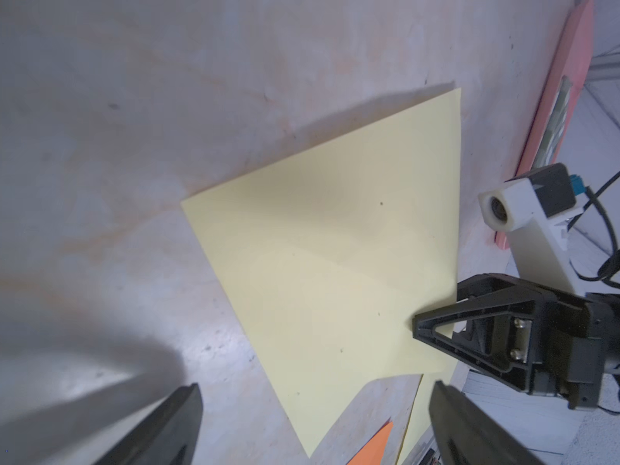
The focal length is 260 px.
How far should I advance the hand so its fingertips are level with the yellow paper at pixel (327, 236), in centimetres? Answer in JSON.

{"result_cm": 5.4}

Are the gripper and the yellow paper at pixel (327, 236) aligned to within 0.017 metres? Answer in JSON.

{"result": false}

